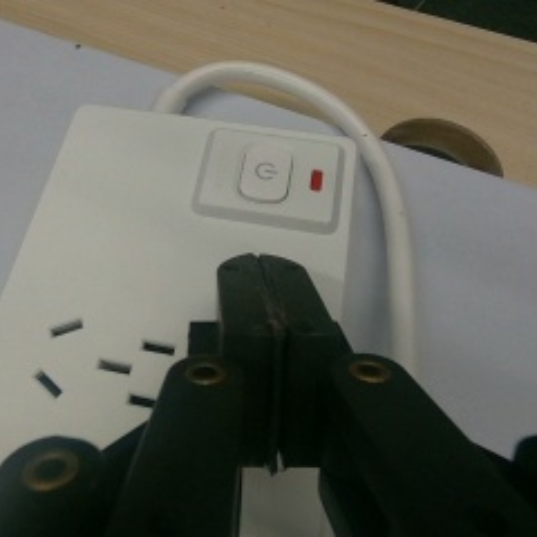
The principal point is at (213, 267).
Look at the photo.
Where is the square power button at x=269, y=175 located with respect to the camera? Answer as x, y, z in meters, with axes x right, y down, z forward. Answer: [0.015, -0.025, 0.131]
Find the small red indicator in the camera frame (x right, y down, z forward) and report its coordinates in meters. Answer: [0.027, -0.025, 0.131]
